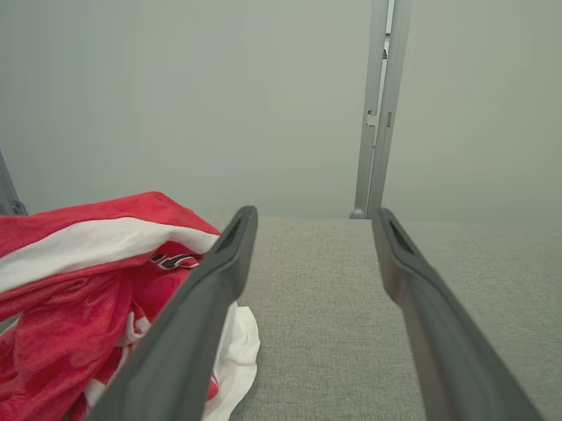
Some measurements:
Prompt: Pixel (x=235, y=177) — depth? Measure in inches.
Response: I'd say 30.6 inches.

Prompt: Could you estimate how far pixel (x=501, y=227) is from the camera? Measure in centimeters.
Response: Roughly 43.7 centimeters.

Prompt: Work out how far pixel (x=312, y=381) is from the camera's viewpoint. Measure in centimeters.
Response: Its depth is about 22.6 centimeters.

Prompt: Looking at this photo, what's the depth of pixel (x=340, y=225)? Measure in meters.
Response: 0.453 meters.

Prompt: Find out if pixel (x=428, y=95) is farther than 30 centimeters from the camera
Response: yes

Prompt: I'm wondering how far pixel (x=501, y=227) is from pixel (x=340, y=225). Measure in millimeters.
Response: The distance is about 266 millimeters.

